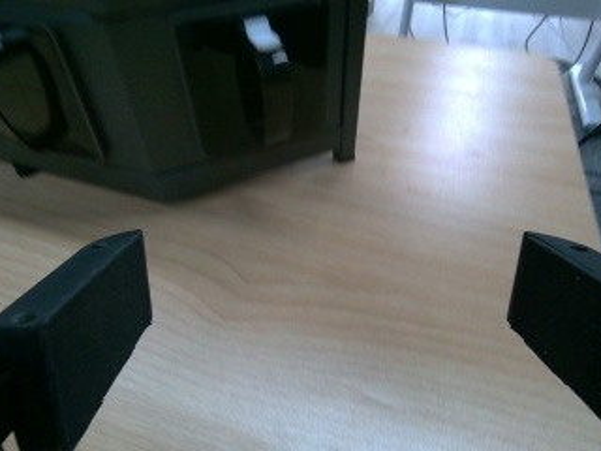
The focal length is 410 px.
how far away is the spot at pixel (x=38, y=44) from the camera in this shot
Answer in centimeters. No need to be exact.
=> 18 cm
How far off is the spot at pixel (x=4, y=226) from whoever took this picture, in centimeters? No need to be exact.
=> 23 cm
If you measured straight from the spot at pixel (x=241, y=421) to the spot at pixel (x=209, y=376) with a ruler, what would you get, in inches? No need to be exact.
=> 1 in
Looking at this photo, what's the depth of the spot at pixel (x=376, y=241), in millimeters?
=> 222 mm
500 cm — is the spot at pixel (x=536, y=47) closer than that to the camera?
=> Yes
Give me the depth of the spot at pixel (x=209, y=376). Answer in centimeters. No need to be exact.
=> 17 cm
